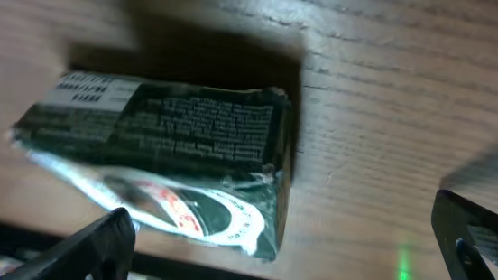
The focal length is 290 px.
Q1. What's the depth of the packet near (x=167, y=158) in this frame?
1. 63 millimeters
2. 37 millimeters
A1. 1

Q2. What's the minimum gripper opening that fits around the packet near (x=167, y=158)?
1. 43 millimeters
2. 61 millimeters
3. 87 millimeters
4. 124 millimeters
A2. 2

